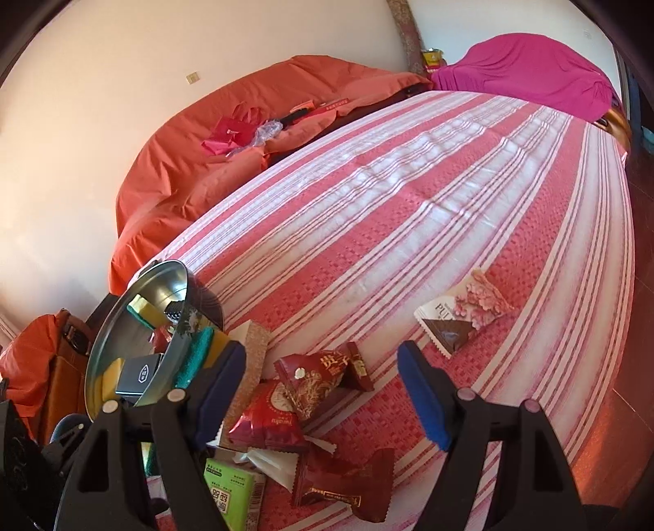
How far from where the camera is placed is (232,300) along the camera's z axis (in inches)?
12.35

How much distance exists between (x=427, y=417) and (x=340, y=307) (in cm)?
17.3

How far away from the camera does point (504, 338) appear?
0.157 meters

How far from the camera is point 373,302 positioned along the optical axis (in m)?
0.231

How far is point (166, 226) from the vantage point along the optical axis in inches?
35.35

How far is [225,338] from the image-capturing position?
203 mm

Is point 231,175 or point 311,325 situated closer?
point 311,325

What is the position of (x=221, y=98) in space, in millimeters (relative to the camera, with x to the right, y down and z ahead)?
(-663, -1226, 1256)

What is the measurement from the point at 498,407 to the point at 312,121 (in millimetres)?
1370

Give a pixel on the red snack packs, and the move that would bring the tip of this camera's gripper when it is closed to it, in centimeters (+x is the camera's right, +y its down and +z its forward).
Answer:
[311, 384], offset (-0.7, 3.4, 3.1)

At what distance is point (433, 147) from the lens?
38.6cm

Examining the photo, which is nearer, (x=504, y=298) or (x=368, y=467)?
(x=368, y=467)

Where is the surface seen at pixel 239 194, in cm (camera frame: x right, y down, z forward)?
(-20.1, -21.6, 57.6)

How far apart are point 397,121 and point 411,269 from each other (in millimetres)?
528

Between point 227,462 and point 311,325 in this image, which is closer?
point 227,462

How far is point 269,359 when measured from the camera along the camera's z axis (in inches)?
9.14

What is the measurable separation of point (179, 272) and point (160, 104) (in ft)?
6.032

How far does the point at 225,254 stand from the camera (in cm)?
39.8
